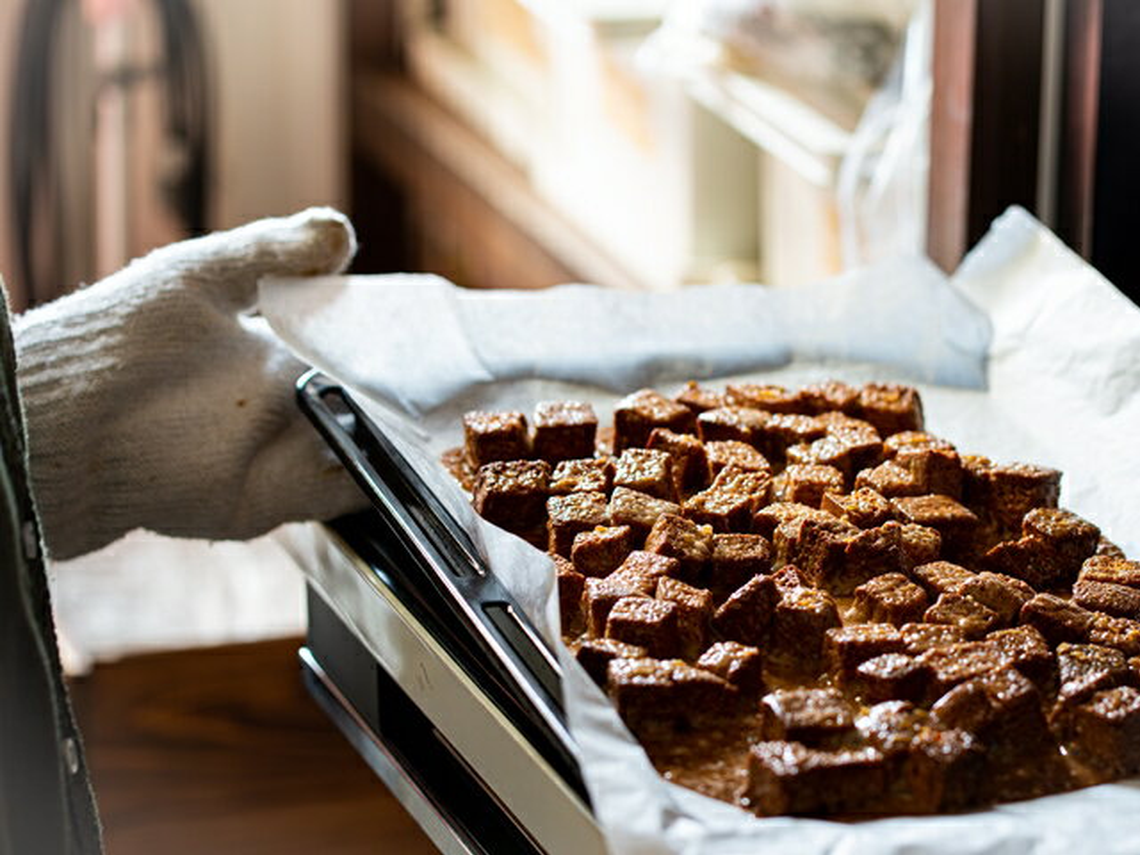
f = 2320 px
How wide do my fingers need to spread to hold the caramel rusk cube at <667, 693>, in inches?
1.0 inches
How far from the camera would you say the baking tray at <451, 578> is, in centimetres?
91.1 centimetres
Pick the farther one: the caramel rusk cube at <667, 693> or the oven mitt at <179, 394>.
the oven mitt
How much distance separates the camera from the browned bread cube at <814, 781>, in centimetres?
80.1 centimetres
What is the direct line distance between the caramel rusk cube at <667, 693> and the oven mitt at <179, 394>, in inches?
14.6 inches
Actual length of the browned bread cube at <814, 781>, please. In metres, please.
0.049 metres
